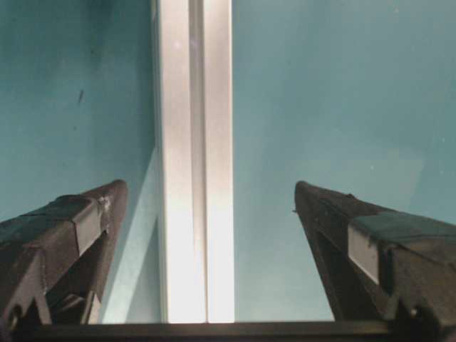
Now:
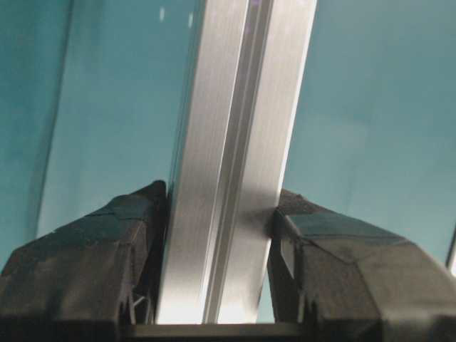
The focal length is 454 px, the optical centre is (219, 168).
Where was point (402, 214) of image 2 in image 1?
out of view
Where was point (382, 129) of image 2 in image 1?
[446, 137]
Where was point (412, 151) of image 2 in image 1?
out of view
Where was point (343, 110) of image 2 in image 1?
[377, 97]
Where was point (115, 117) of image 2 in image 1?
out of view
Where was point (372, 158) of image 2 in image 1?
[424, 192]
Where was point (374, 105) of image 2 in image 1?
[434, 91]
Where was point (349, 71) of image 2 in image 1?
[394, 20]
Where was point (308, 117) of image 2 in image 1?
[310, 108]
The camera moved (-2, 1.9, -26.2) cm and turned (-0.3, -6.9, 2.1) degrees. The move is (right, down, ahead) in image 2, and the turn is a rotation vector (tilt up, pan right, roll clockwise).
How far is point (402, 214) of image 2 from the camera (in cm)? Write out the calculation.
Same point in image 1: out of view, so can't triangulate
Depth by eye ~ 52.2 cm
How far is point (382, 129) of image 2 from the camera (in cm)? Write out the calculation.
Same point in image 1: (446, 137)
Lens distortion: small
Without the rotation = (446, 137) rotated by (0.3, 6.9, -2.1) degrees = (518, 122)
Shift in x = 518 - 382 = 136 px
Pixels from centre = 518 - 219 = 299 px
Depth = (focal length * move right - pixels from centre * move ahead) / shift = (454 * (-2) - 299 * (-26.2)) / 136 = (-908 - (-7833.8)) / 136 = 6925.8 / 136 = 50.9 cm
